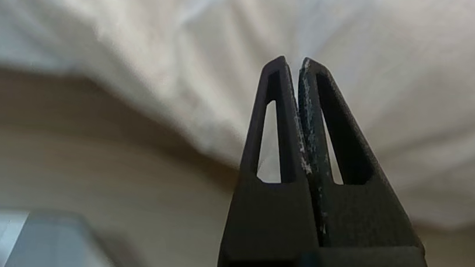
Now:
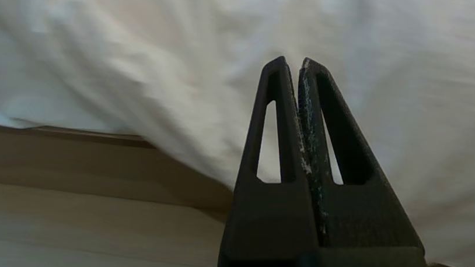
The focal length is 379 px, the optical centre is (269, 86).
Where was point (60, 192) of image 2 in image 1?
[11, 129]
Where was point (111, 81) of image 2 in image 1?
[61, 16]
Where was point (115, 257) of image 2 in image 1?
[69, 194]
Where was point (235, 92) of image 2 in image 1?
[189, 35]
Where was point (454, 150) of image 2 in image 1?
[393, 103]
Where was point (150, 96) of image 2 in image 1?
[102, 34]
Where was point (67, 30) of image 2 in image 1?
out of view
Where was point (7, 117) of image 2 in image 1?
out of view
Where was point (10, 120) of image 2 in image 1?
out of view
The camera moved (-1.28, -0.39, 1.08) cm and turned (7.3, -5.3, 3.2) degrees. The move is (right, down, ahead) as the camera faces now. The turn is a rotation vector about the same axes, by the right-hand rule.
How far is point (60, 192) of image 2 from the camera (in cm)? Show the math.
Match in image 1: (11, 129)
Lens distortion: small
Without the rotation = (11, 129) rotated by (-7.3, 5.3, -3.2) degrees = (58, 188)
Shift in y = 188 − 192 = -4 px, too small to triangulate
Depth ≈ 87.2 cm
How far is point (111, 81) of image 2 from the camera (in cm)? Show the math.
Match in image 1: (61, 16)
Lens distortion: small
Without the rotation = (61, 16) rotated by (-7.3, 5.3, -3.2) degrees = (105, 77)
Shift in x = 105 − 111 = -6 px, too small to triangulate
Depth ≈ 39.4 cm
